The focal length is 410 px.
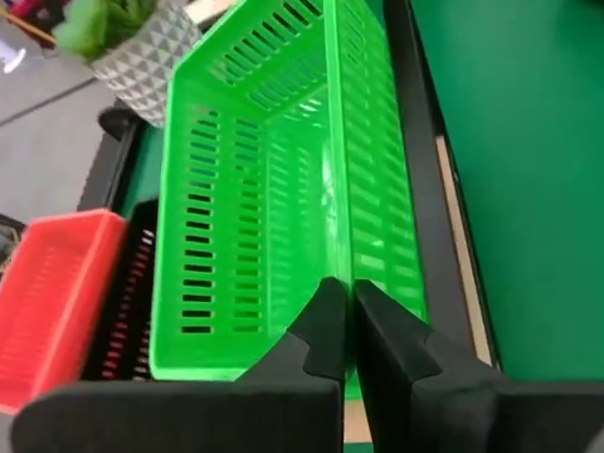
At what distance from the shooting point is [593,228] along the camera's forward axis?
0.840 ft

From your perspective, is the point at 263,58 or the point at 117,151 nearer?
the point at 263,58

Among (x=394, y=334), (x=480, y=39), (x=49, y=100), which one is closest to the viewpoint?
(x=394, y=334)

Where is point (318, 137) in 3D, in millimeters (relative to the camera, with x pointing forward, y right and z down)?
(224, 10, -49)

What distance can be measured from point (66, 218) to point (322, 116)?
0.845 ft

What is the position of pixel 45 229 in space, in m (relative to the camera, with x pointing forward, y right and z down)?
(0.376, -0.232, 0.003)

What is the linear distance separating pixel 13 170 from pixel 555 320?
334.2 centimetres

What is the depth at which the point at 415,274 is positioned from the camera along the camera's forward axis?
14.9 centimetres

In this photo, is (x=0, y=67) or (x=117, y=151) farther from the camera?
(x=0, y=67)

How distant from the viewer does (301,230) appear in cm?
21.5

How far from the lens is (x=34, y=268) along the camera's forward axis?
1.214 feet

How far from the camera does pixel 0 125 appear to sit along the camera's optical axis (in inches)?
130.23

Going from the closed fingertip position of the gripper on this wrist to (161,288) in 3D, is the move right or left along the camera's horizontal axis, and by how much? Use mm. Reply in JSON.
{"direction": "left", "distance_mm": 78}

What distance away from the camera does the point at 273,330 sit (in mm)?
211

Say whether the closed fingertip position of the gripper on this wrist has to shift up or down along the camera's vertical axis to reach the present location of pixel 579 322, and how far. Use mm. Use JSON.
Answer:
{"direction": "down", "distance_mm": 38}

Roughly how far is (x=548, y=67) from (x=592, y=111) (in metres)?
0.059

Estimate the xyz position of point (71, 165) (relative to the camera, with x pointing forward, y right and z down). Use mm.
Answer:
(2426, -1350, -357)

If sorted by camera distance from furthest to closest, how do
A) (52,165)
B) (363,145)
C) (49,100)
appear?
1. (49,100)
2. (52,165)
3. (363,145)

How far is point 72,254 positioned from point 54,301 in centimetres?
4.5

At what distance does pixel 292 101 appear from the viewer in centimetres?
23.8

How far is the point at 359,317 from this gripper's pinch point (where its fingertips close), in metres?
0.018

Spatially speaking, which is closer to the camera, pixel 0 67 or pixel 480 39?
pixel 480 39

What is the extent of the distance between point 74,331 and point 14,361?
0.349 feet

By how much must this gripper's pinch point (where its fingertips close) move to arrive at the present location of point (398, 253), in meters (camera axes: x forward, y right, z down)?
(0.031, 0.019, -0.011)

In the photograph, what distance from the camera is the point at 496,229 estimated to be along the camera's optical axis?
287 mm

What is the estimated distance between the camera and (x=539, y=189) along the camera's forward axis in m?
0.285

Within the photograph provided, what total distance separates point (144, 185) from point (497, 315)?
443 mm
